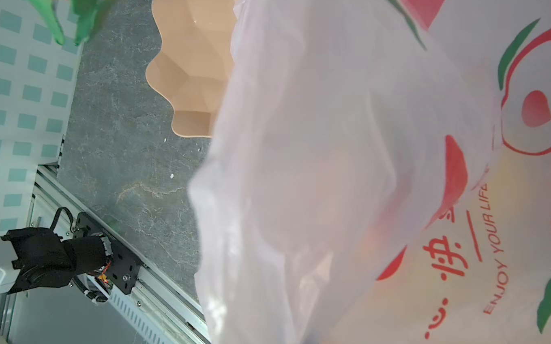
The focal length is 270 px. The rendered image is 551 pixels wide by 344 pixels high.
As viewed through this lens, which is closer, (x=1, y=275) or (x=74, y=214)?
(x=1, y=275)

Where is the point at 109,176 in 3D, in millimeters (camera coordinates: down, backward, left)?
(9, -567, 324)

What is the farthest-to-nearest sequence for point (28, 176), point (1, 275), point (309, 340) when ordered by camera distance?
point (28, 176) > point (1, 275) > point (309, 340)

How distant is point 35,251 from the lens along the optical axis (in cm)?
41.7

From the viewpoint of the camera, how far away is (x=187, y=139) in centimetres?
46.2

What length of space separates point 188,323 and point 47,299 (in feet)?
1.479

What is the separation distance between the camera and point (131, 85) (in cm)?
53.7

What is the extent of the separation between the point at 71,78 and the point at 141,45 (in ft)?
0.973

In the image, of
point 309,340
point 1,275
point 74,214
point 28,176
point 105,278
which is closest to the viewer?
point 309,340

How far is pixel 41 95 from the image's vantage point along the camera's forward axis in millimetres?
668

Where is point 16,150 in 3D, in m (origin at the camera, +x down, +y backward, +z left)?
(-0.042, -0.666, 0.578)

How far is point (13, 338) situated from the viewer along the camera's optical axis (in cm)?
75.7

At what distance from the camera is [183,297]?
0.460 m

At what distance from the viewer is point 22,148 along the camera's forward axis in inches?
26.47

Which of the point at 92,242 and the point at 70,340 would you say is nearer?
the point at 92,242

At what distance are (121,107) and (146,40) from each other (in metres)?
0.126

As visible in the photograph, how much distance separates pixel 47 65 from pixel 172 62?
426 millimetres

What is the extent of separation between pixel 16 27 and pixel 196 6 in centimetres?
44.1

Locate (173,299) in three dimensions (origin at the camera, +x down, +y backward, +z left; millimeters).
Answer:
(205, -471, 171)

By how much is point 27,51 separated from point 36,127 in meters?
0.153

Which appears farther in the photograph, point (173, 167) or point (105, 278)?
point (105, 278)

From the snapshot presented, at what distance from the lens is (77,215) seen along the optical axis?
23.90 inches

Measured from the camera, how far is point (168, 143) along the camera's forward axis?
0.484 m
